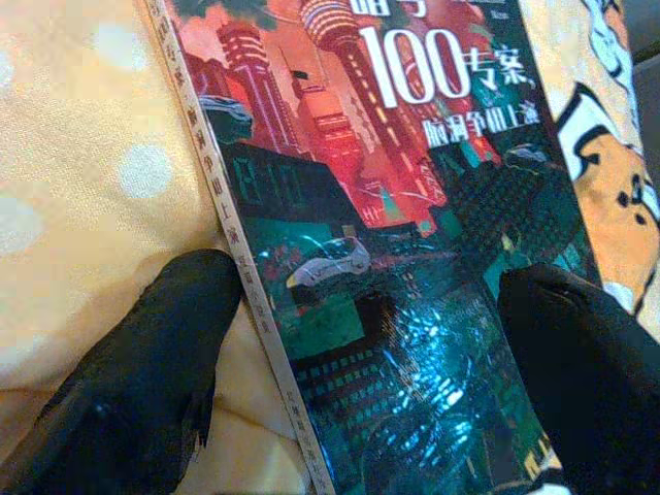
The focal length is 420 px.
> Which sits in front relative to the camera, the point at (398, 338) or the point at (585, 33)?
the point at (398, 338)
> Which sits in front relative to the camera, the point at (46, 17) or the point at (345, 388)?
the point at (46, 17)
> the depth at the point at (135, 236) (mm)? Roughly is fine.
88 millimetres
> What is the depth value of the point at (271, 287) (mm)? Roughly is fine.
94 millimetres
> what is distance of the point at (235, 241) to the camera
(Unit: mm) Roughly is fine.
95 millimetres
